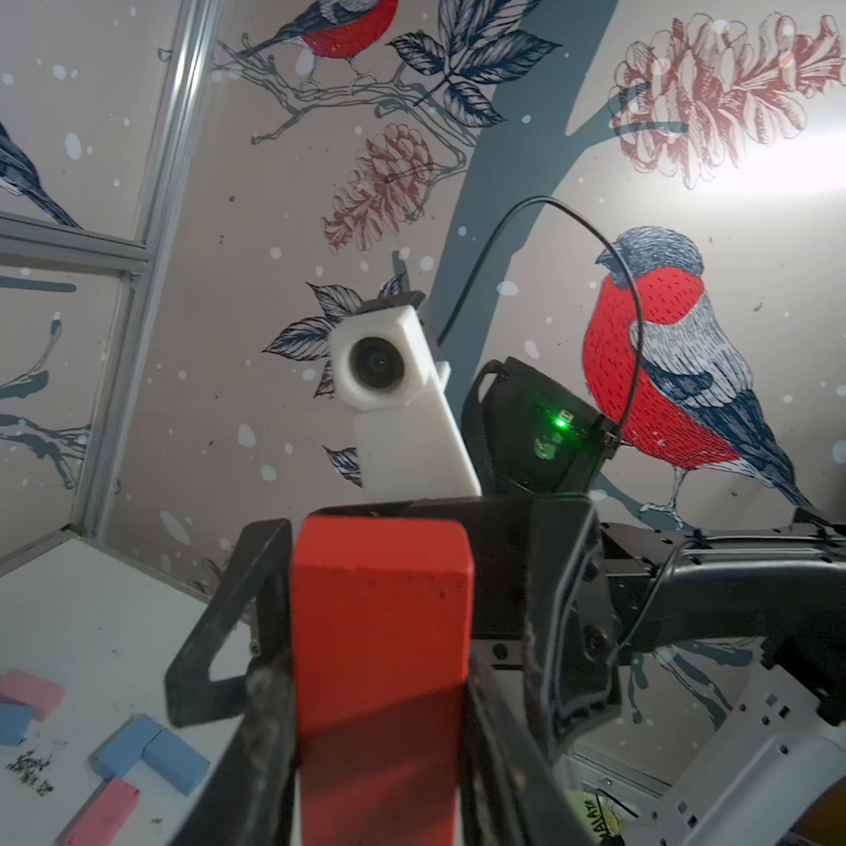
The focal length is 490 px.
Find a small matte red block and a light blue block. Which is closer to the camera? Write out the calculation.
Small matte red block: pixel (382, 576), depth ≈ 7.7 cm
Light blue block: pixel (118, 756), depth ≈ 47.1 cm
Comparison: 7.7 < 47.1
Answer: small matte red block
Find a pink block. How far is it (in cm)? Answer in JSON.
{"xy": [21, 689], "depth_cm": 49.6}
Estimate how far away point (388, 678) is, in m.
0.08
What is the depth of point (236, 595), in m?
0.16
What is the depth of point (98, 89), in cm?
58.2
